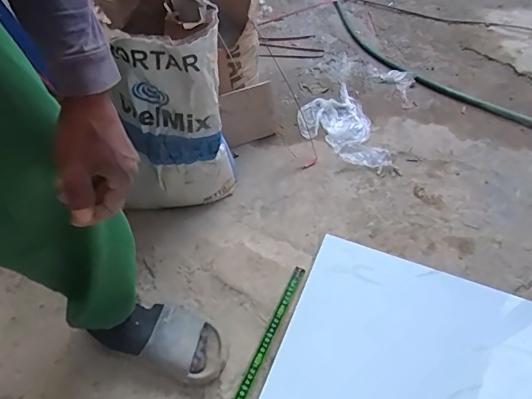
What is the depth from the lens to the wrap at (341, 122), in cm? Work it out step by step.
Edges: (342, 83), (396, 170)
Physical size across the line of sight ≈ 31.1 cm
Apparent size = sqrt((396 - 342)^2 + (170 - 83)^2) = 102 px
Focal length ≈ 410 px
Depth = focal length * physical size / apparent size = 410 * 31.1 / 102 = 125.0 cm
